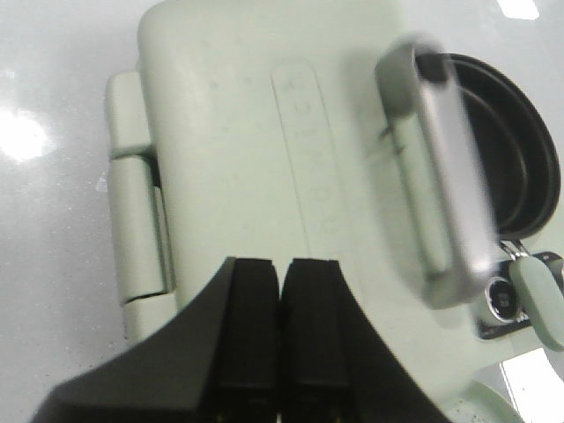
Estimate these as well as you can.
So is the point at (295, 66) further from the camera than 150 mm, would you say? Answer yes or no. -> yes
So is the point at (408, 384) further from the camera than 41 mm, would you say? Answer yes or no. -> yes
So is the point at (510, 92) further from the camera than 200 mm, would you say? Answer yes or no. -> yes
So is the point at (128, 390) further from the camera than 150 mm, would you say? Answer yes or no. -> no
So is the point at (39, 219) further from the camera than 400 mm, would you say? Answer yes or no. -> no
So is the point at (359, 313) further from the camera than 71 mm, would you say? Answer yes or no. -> yes
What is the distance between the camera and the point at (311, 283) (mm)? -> From where the picture was taken, the point at (311, 283) is about 102 mm away.
